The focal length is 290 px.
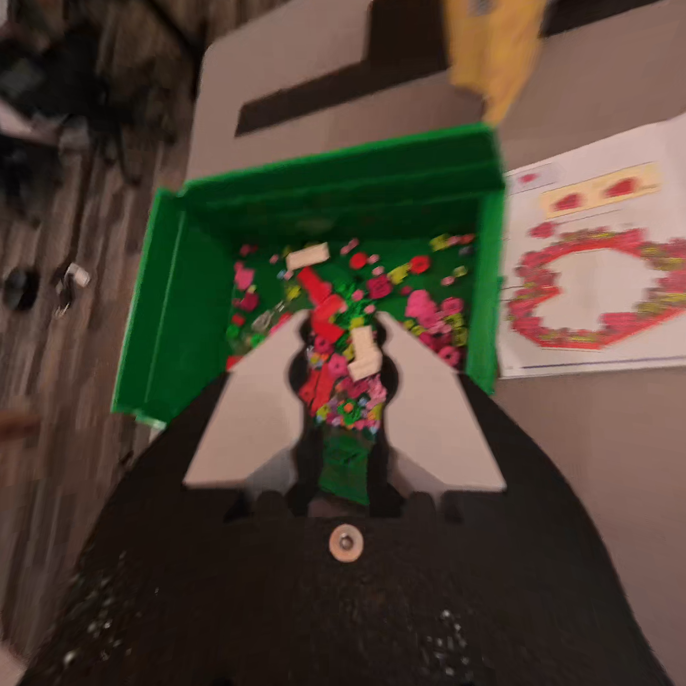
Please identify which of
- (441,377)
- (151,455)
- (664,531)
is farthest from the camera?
(664,531)

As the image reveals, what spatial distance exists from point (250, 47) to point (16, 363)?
3.10m

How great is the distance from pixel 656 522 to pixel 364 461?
18.3 centimetres

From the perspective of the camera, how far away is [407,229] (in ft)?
0.83

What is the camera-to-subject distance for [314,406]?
10.87 inches

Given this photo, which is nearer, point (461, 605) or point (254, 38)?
point (461, 605)

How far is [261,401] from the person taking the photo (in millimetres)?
83

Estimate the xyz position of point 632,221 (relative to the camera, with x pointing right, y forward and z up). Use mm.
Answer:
(205, 203, 86)

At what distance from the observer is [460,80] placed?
0.26 metres

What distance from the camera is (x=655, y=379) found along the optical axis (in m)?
0.19

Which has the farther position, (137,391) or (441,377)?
(137,391)

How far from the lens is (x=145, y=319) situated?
10.47 inches

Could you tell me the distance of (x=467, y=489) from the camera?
62mm

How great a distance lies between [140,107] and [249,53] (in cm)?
236.4

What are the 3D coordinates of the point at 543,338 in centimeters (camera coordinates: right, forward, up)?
(14.9, 21.4, 0.4)

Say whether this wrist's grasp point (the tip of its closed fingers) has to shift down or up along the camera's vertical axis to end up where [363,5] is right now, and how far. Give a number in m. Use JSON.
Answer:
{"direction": "up", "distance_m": 0.371}

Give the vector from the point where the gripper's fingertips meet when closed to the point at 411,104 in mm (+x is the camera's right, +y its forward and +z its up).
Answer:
(68, 135, 223)

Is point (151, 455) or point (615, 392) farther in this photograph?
point (615, 392)

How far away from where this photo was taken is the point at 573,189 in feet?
0.72

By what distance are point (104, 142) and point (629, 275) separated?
299.9 centimetres

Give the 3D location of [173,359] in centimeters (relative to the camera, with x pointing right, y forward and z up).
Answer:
(-17.2, 29.2, -1.6)

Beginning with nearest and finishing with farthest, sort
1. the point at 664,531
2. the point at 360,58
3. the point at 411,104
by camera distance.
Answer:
the point at 664,531 → the point at 411,104 → the point at 360,58

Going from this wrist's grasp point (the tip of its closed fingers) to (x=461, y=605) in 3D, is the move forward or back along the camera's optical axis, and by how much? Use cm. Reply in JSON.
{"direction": "back", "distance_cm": 10.9}

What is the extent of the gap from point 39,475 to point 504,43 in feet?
9.58

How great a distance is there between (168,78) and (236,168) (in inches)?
94.53

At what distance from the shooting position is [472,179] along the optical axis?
0.619 ft

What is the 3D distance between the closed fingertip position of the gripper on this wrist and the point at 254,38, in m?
0.49
